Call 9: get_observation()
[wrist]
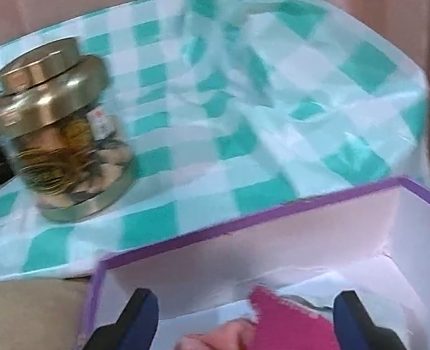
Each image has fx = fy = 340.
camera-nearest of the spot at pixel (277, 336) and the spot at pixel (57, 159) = spot at pixel (277, 336)
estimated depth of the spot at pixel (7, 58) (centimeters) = 67.9
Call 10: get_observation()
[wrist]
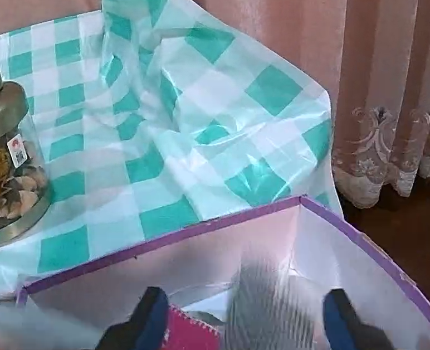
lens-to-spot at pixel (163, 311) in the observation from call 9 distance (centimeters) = 33.0
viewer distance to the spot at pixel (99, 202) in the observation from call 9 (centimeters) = 34.6
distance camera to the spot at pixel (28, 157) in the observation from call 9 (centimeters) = 30.0
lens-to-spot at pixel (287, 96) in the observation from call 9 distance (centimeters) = 41.8
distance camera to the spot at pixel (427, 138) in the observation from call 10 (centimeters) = 111.2
